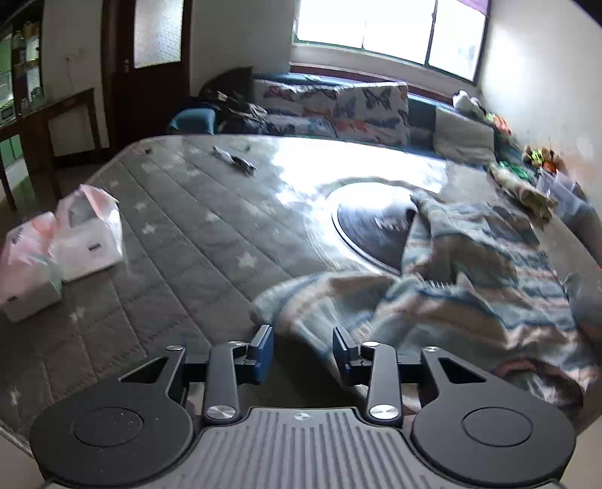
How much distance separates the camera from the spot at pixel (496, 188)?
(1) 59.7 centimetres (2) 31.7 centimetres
(1)
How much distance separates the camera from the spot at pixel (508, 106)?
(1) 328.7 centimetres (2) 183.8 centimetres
(2)
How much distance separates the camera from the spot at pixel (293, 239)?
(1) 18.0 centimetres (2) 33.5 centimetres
(2)
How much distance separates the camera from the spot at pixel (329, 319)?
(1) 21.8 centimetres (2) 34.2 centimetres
(1)
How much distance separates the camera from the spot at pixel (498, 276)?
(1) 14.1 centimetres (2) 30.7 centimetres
(2)
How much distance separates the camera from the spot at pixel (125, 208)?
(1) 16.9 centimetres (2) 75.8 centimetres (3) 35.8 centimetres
(3)
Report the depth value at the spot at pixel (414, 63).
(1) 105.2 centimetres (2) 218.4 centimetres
(2)
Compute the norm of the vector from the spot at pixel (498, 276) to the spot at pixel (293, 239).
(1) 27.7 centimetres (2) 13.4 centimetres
(1)
